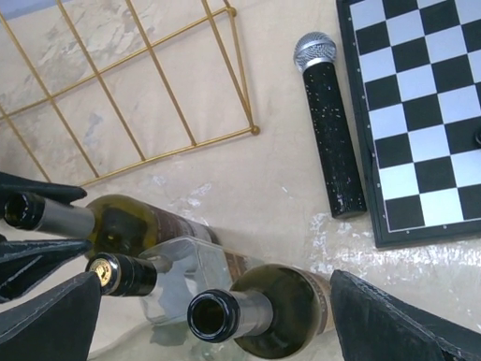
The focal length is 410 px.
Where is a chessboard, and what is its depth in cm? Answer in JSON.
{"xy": [455, 61], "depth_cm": 43.5}
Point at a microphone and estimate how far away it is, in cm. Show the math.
Pixel: (314, 50)
Edge pixels: (311, 33), (345, 217)
Apparent size = √((345 − 311)² + (217 − 33)²) = 187 px
Physical size ≈ 22.5 cm
Distance from the camera = focal length × physical size / apparent size = 410 × 22.5 / 187 = 49.3 cm
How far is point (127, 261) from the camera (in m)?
0.273
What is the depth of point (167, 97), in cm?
61.6
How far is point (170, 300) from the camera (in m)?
0.323
